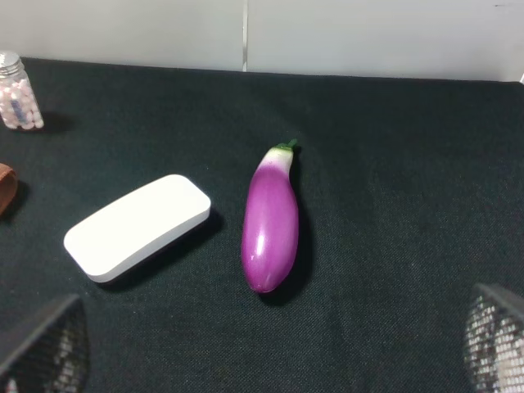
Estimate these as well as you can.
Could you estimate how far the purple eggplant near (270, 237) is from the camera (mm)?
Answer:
Roughly 429 millimeters.
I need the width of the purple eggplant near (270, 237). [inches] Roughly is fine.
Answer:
2 inches, roughly.
